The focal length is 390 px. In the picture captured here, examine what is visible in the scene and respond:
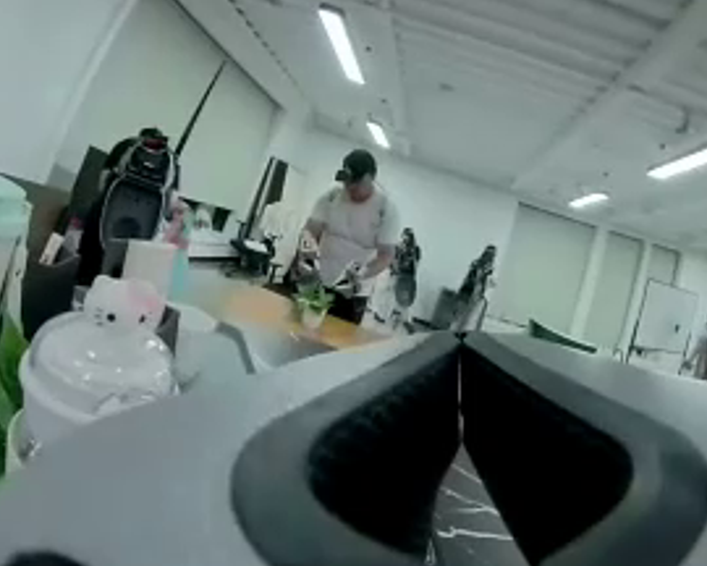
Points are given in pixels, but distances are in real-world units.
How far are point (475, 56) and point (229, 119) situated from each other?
3.625m

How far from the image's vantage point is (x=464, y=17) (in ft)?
7.551

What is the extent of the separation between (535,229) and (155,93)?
4912 millimetres

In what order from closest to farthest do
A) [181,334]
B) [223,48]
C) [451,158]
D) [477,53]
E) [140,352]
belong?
[140,352], [181,334], [477,53], [223,48], [451,158]

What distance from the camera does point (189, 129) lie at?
14.929 ft

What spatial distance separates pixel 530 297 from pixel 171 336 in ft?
17.893

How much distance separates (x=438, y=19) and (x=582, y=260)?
13.086 feet

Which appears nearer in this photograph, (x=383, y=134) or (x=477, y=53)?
(x=477, y=53)

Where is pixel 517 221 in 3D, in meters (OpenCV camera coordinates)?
(2.226, -0.766, 5.120)

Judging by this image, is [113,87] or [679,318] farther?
[679,318]

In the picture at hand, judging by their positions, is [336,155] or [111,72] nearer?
[111,72]

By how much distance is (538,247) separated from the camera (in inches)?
200.35

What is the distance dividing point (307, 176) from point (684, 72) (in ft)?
16.530

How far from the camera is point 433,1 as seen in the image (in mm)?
2249

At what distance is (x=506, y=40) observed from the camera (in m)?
2.364

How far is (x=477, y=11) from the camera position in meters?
2.167

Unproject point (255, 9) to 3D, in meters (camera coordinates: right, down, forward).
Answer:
(-1.166, -2.687, 3.466)

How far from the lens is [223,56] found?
174.49 inches

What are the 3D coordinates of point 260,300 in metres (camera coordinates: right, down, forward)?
(-0.426, 0.085, 1.927)

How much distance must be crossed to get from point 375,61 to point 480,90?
1.141 metres

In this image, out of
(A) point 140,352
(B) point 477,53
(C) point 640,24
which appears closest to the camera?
(A) point 140,352

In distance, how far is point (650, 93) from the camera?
2.133m

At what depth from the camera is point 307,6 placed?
2984 millimetres
